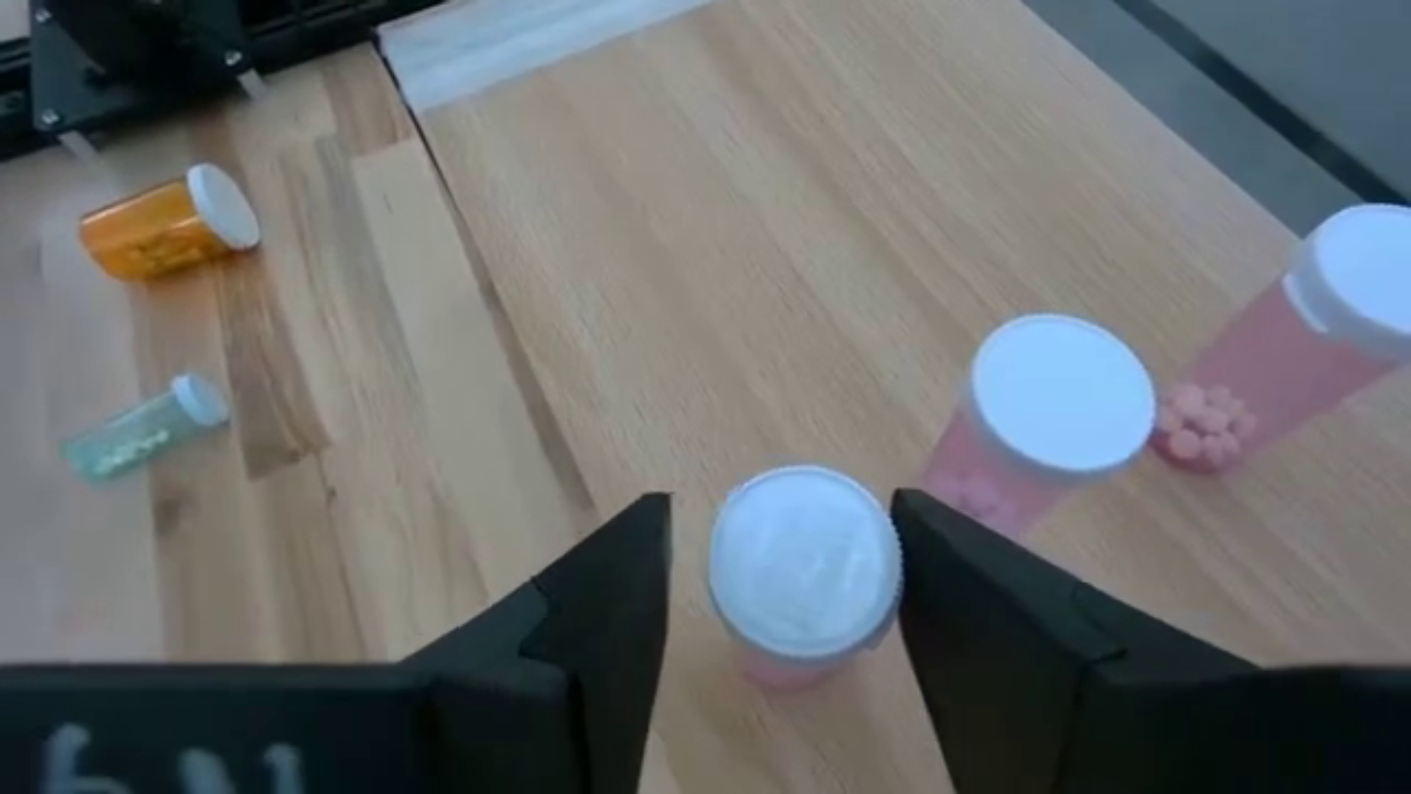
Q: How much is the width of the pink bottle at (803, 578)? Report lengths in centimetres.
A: Best guess: 2.6 centimetres.
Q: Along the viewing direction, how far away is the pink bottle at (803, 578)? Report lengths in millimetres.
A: Around 92 millimetres.
